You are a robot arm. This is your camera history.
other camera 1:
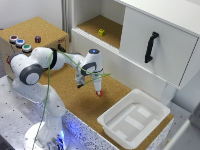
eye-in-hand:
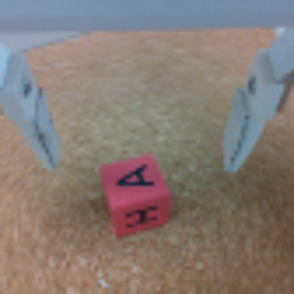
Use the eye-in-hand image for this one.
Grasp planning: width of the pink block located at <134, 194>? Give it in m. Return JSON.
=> {"estimate_m": 0.031}
